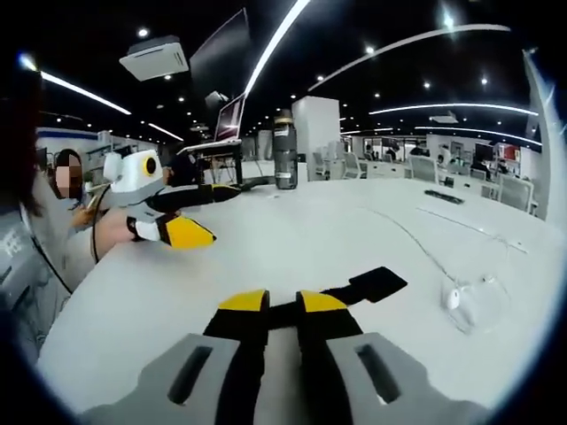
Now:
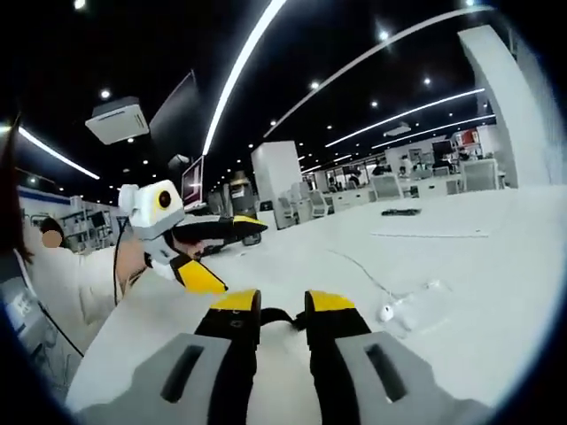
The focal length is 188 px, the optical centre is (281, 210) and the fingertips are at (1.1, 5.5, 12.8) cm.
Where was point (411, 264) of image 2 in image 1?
[463, 252]
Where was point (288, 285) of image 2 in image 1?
[326, 241]
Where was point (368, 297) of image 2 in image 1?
[426, 276]
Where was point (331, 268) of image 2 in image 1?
[377, 232]
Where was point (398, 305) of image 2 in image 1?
[461, 293]
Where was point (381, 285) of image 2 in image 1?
[439, 264]
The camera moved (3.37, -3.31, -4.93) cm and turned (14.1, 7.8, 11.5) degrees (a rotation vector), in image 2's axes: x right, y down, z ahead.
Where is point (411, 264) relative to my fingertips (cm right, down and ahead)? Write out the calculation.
Same point in image 1: (463, 252)
Lens distortion: too large to triangulate
Depth by eye ≈ 21.9 cm
Right of the camera ≈ 19.0 cm
Down from the camera ≈ 7.9 cm
From the fingertips = (right, down, depth) - fingertips = (19.0, 7.9, 21.9) - (1.1, 5.5, 12.8) = (17.9, 2.4, 9.1) cm
Between the fingers? no
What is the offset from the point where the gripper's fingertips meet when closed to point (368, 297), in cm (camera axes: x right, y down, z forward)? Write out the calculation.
Same point in image 1: (426, 276)
Lens distortion: too large to triangulate
Depth by eye ≈ 18.1 cm
Right of the camera ≈ 9.8 cm
Down from the camera ≈ 10.0 cm
From the fingertips = (right, down, depth) - fingertips = (9.8, 10.0, 18.1) - (1.1, 5.5, 12.8) = (8.7, 4.5, 5.3) cm
Between the fingers? no
